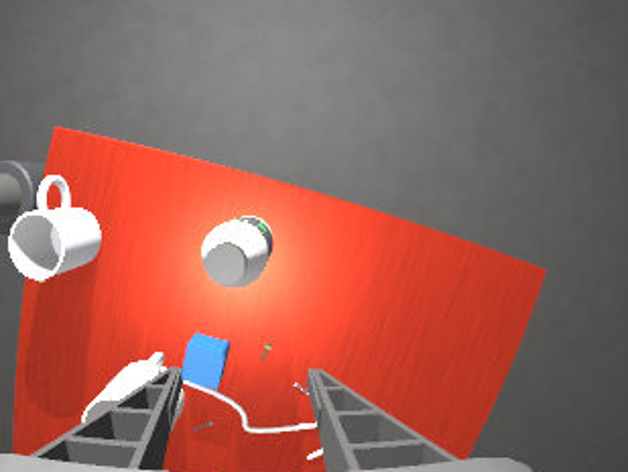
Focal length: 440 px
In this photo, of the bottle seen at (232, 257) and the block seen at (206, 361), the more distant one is the block.
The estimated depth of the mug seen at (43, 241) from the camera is 436 mm.
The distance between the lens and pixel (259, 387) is 483 mm.
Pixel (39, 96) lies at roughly 1023 mm from the camera.
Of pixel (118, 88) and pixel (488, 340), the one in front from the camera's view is pixel (488, 340).
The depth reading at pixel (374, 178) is 1080 mm.
